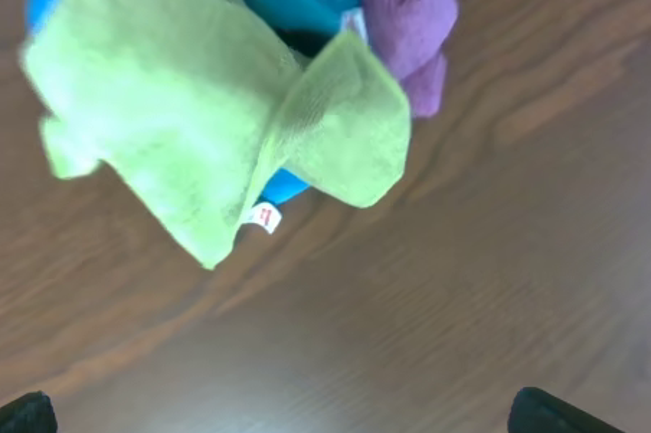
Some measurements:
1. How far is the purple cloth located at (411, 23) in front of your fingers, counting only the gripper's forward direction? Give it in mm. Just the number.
198
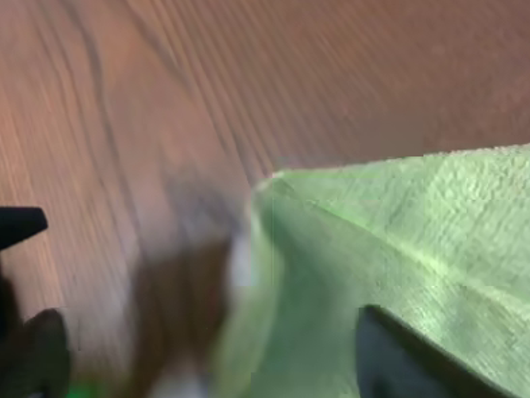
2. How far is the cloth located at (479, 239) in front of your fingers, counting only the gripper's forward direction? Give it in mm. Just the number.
84
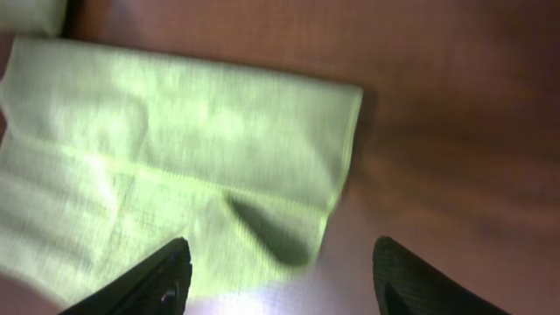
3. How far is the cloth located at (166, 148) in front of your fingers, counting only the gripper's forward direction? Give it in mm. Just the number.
129
